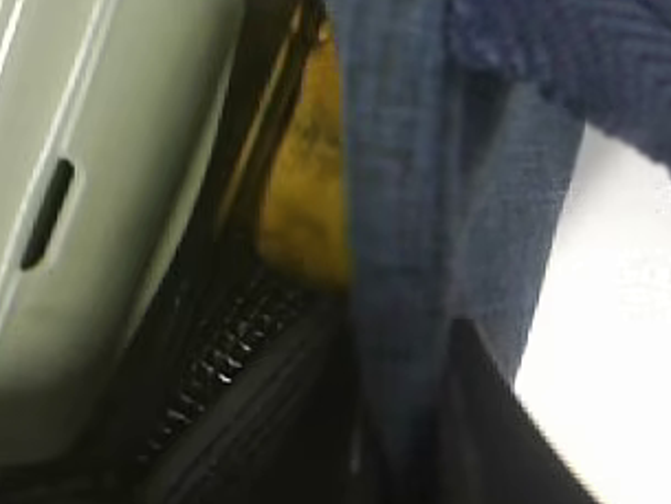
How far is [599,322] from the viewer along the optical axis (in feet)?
0.919

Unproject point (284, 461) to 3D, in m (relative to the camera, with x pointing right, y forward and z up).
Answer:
(-0.004, 0.091, -0.017)

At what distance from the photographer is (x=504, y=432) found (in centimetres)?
9.3

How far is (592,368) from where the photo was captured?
28.1 cm

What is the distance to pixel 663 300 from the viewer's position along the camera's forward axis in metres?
0.277

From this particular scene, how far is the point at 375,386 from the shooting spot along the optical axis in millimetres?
101

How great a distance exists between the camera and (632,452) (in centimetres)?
28.1

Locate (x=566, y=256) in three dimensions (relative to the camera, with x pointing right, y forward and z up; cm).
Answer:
(6.1, 28.0, -0.1)

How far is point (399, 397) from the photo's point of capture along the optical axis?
3.91 inches

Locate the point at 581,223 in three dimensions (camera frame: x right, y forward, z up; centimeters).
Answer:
(6.4, 27.8, 0.7)

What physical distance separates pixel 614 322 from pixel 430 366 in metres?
0.187

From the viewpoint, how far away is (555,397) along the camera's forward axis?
0.284 meters

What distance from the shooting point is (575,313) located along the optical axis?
28.1 centimetres
